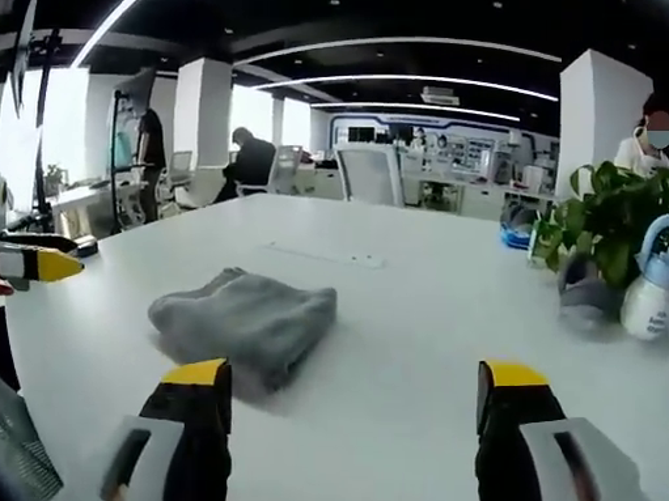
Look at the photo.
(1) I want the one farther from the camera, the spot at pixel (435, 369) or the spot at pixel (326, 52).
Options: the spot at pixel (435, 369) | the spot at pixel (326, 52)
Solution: the spot at pixel (326, 52)
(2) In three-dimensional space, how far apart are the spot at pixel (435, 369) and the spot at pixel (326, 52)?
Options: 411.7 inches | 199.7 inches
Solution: 199.7 inches
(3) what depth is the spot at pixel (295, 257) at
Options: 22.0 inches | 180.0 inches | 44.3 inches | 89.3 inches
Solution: 22.0 inches
